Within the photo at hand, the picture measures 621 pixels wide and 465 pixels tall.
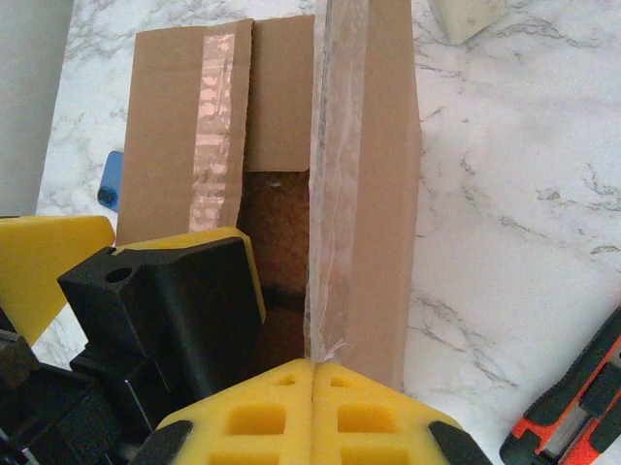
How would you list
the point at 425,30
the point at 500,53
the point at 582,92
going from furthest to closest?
the point at 425,30 > the point at 500,53 > the point at 582,92

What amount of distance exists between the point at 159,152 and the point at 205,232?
71 mm

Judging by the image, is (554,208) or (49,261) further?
(554,208)

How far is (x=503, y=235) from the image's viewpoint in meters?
0.27

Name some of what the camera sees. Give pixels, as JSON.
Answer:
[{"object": "express box", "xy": [368, 194]}]

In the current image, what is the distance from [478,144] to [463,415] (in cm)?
19.8

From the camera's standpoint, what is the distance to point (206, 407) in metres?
0.07

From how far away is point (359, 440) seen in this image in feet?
0.19

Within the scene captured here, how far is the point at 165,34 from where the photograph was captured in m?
0.19

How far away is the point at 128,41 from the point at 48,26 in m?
0.22

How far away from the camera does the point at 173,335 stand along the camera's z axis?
10.2cm

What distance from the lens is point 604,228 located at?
241 millimetres

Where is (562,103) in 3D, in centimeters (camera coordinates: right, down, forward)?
(17.1, -9.0, 25.7)

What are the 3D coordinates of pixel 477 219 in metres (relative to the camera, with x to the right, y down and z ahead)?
(0.122, -0.012, 0.278)

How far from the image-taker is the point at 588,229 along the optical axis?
9.65 inches

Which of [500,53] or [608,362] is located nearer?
[608,362]

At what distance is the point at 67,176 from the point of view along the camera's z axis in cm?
53.9

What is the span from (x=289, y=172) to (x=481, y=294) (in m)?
0.19
